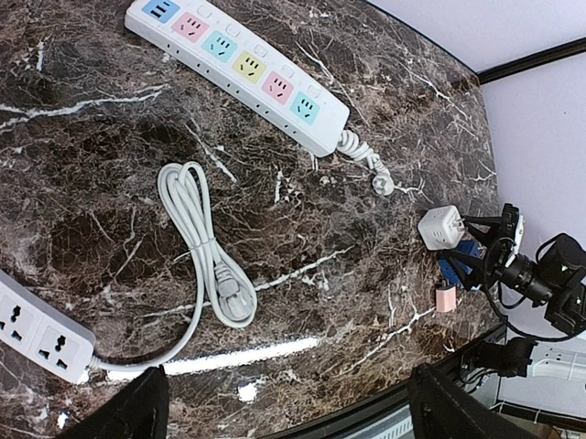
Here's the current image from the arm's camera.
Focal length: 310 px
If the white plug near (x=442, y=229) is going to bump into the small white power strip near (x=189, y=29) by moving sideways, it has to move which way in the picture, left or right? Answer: left
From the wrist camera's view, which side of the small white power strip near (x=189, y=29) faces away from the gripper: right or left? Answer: left
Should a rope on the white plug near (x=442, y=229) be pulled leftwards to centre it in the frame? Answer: yes
